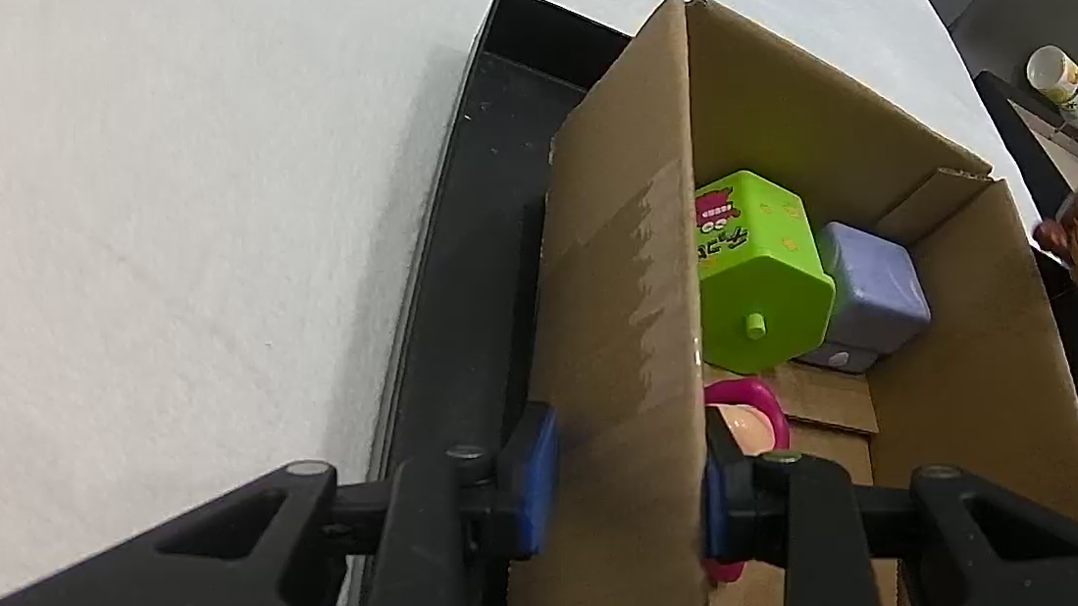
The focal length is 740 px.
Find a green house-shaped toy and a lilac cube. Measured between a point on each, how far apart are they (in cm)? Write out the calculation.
Green house-shaped toy: at (767, 296), depth ≈ 23.9 cm
Lilac cube: at (881, 309), depth ≈ 26.1 cm
Offset in the image plane ≈ 4.8 cm
Depth offset = 26.1 - 23.9 = 2.2 cm
Total distance = √(offset in the image plane² + depth offset²) = √(4.8² + 2.2²) = 5.3 cm
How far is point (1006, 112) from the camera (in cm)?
65.5
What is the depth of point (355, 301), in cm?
22.0
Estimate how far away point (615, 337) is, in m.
0.16
